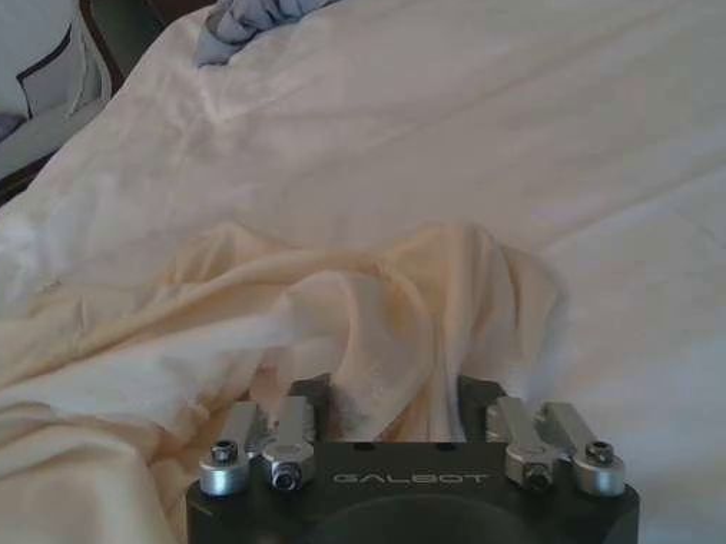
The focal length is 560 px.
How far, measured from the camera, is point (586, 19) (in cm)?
43.2

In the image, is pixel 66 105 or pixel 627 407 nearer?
pixel 627 407

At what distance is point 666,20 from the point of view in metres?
0.374

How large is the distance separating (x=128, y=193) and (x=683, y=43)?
53.6 centimetres

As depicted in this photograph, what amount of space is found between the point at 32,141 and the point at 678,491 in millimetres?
3570

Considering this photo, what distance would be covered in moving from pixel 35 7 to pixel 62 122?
888 millimetres

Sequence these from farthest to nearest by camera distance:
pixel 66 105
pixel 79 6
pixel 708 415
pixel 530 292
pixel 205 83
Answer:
pixel 66 105 > pixel 79 6 > pixel 205 83 > pixel 530 292 > pixel 708 415

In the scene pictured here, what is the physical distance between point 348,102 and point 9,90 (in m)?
3.938

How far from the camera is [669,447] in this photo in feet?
0.624

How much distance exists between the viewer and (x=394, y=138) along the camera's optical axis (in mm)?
450

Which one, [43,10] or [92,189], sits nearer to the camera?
[92,189]

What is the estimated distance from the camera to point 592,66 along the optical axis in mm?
378

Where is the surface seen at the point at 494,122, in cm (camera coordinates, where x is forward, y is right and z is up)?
(39.0, 9.2, 10.5)

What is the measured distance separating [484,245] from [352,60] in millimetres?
420

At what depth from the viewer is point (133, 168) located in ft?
2.185

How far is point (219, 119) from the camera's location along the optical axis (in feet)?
2.275

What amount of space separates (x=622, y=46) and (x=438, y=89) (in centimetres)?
14.8

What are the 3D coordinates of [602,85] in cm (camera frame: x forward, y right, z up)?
(35.4, 15.3, 12.0)

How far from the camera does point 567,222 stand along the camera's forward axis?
0.284m

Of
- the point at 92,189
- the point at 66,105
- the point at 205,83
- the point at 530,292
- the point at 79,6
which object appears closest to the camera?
the point at 530,292

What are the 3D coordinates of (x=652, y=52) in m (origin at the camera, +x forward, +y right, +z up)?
(0.355, 0.186, 0.141)

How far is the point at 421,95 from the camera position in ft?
1.589

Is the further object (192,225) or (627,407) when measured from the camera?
(192,225)
